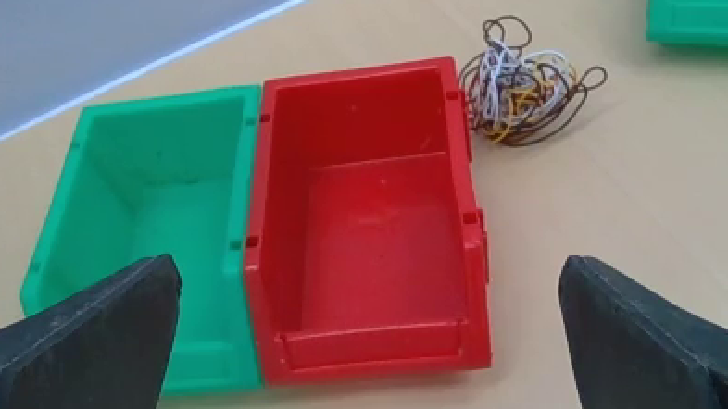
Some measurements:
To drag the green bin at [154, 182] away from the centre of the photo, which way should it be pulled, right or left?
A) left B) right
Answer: A
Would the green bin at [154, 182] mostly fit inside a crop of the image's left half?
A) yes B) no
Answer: A
